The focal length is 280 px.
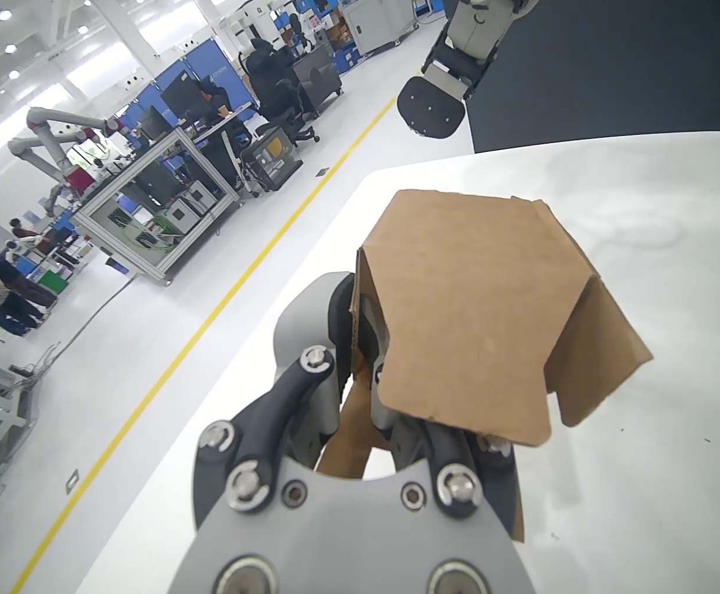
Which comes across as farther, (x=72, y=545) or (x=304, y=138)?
(x=304, y=138)

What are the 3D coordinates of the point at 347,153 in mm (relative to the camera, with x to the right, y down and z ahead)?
(-111, -1329, 2567)

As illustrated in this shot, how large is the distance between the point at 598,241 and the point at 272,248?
201.4cm

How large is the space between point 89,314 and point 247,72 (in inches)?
135.22

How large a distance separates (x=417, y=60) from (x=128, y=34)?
15.519 feet

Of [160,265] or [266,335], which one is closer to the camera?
[266,335]

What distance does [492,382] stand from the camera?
69mm

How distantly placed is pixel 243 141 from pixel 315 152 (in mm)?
750

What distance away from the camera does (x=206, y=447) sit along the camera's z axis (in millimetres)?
65

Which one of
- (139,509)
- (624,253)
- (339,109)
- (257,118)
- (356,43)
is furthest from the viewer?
(356,43)

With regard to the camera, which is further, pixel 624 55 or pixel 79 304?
pixel 79 304

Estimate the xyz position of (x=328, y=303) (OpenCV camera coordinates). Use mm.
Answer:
(-11, 2, 93)

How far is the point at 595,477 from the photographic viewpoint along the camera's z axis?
0.194m

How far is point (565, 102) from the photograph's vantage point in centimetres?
80.5

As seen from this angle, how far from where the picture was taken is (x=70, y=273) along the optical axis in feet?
15.833

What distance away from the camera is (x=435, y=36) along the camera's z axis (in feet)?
12.708

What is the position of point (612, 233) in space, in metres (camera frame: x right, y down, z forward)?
(0.281, -0.071, 0.302)

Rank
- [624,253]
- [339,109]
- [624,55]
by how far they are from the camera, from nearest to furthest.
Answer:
[624,253] → [624,55] → [339,109]

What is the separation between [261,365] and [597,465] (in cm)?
40.7

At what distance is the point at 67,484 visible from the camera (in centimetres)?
151.3

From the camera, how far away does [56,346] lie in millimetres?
3071

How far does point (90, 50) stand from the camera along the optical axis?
4.113 metres

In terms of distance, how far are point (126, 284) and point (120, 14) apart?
4624 millimetres
